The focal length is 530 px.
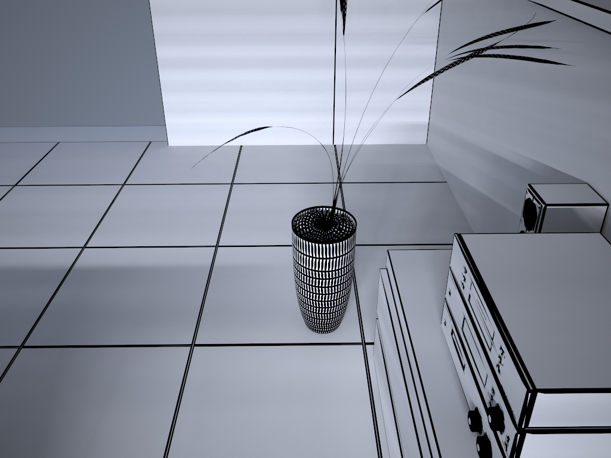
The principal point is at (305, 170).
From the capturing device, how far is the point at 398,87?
3.23 metres

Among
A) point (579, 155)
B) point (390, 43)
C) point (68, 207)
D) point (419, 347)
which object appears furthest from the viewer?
point (390, 43)

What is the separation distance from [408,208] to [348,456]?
141cm

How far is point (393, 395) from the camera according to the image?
4.47 feet

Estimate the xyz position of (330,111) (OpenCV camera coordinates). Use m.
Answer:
(0.16, -0.37, 3.30)

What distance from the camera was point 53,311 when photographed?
2.01 metres

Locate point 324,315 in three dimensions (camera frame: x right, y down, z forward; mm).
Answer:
(65, 498, 1811)

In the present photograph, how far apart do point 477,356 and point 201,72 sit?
2.54m

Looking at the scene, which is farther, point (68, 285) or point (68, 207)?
point (68, 207)

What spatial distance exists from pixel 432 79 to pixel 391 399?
2.22m

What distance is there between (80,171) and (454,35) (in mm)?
2239

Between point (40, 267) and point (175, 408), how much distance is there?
1023mm

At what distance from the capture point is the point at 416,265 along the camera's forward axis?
1.52 metres

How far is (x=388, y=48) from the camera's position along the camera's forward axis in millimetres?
3123

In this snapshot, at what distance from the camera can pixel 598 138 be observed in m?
1.44

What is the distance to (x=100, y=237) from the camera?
2459 mm

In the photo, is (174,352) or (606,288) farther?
(174,352)

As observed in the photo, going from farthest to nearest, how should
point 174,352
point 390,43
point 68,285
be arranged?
point 390,43
point 68,285
point 174,352

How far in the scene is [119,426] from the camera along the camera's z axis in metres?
1.57

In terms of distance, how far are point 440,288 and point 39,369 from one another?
1.34 m

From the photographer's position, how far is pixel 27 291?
2113mm

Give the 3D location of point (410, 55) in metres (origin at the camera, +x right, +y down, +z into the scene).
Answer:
(0.63, -0.69, 3.14)
